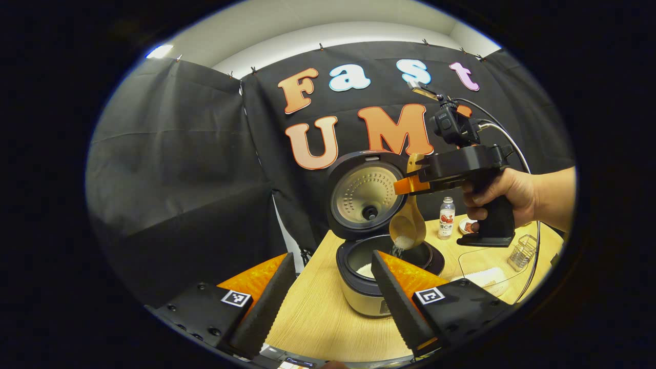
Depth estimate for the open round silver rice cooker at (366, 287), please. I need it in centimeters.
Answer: That's 24.5 centimeters.
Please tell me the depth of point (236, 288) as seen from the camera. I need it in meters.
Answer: Looks like 0.071 meters.
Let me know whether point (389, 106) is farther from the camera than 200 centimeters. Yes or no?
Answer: No.
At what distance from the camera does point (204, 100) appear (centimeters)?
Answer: I'd say 59.8 centimeters.
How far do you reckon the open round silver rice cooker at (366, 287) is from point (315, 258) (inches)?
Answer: approx 15.3 inches
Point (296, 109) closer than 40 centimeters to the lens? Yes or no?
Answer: No.
